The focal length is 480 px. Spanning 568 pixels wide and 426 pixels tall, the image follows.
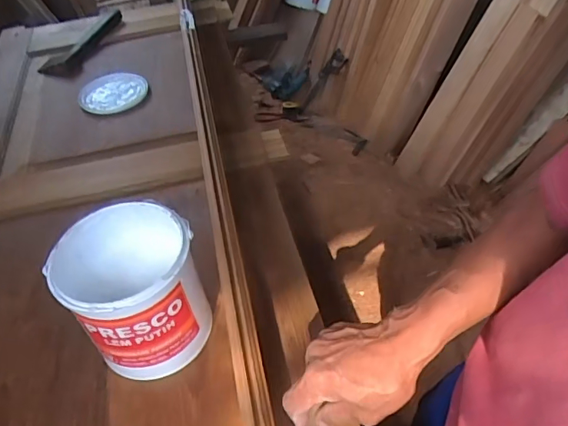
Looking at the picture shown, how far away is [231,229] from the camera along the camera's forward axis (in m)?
0.720

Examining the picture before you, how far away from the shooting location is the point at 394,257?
166.0 cm

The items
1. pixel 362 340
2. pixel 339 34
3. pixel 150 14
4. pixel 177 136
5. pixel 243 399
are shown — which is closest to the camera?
pixel 362 340

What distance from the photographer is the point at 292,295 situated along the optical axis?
0.789 m

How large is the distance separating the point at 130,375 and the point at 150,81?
804 mm

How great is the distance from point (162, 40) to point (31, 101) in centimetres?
41.1

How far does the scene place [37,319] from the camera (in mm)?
765

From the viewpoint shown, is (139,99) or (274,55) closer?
(139,99)

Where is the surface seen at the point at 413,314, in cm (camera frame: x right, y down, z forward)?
(11.5, 9.0, 43.1)

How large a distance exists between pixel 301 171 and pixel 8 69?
1049mm

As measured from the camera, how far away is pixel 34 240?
90.3 centimetres

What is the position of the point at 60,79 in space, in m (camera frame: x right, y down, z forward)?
(-0.584, -0.348, 1.260)

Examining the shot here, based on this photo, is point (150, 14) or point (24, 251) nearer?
point (24, 251)

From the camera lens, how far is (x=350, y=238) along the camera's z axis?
1.686 metres

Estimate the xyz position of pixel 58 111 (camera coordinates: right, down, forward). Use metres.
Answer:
(-0.531, -0.240, 1.137)

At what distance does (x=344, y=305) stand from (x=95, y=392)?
971 mm

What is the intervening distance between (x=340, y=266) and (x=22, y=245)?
1006 mm

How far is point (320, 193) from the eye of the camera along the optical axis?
186.1cm

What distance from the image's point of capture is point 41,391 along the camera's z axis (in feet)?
2.279

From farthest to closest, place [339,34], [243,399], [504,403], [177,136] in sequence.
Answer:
[339,34] > [177,136] > [243,399] > [504,403]

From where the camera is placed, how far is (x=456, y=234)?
170.5 centimetres

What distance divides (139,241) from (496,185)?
5.298 ft

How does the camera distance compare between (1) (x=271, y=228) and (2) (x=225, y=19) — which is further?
(2) (x=225, y=19)
